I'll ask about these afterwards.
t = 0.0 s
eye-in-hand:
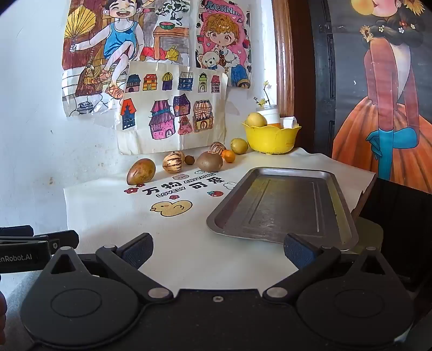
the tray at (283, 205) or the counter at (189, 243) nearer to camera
counter
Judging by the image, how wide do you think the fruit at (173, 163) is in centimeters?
4.9
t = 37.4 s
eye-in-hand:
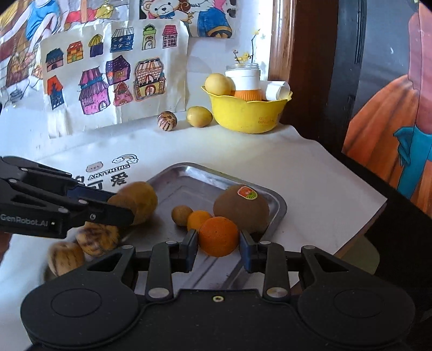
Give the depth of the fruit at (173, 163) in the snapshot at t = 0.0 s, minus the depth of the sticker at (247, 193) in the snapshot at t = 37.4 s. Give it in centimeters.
26.0
